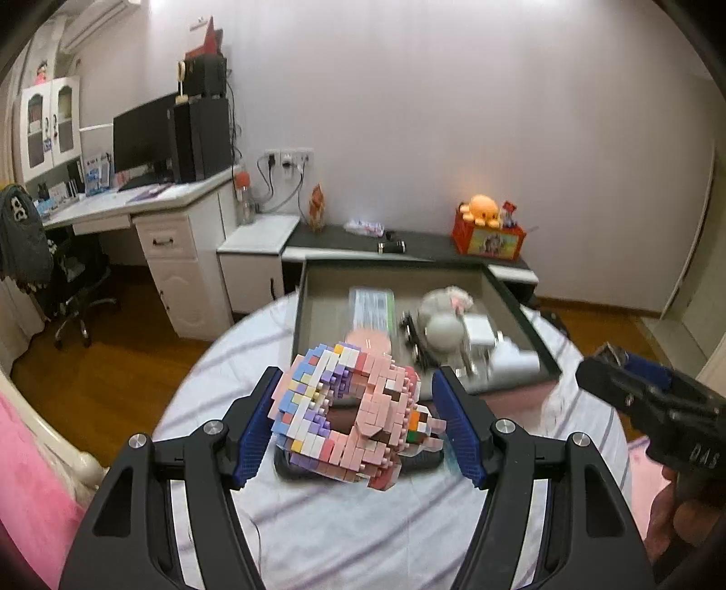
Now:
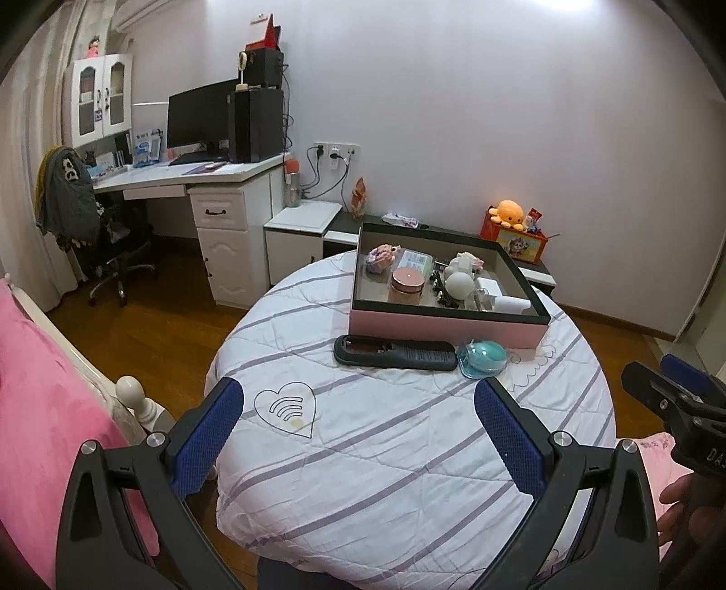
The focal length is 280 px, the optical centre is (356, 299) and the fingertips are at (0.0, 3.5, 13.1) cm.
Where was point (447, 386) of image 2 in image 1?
[430, 493]
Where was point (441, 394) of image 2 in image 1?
[423, 506]
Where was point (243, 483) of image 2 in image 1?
out of view
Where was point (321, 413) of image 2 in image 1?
[267, 550]
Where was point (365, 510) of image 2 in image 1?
out of view
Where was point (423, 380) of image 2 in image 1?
[397, 490]
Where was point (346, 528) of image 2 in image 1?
out of view
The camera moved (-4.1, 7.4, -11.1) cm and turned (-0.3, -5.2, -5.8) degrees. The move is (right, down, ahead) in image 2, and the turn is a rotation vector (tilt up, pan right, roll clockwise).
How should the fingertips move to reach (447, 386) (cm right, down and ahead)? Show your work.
Same point in image 1: (430, 493)
Lens distortion: too large to triangulate
Depth ≈ 30.2 cm
Right of the camera ≈ 10.5 cm
Down from the camera ≈ 10.2 cm
From the fingertips = (right, down, depth) − fingertips = (10.5, 10.2, 30.2) − (0.0, 3.5, 13.1) = (10.5, 6.7, 17.1) cm
Would the fingertips close on that exact spot? no
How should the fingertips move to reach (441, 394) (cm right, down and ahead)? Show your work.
Same point in image 1: (423, 506)
Lens distortion: too large to triangulate
Depth ≈ 29.3 cm
Right of the camera ≈ 9.6 cm
Down from the camera ≈ 10.8 cm
From the fingertips = (right, down, depth) − fingertips = (9.6, 10.8, 29.3) − (0.0, 3.5, 13.1) = (9.6, 7.3, 16.2) cm
Would the fingertips close on that exact spot? no
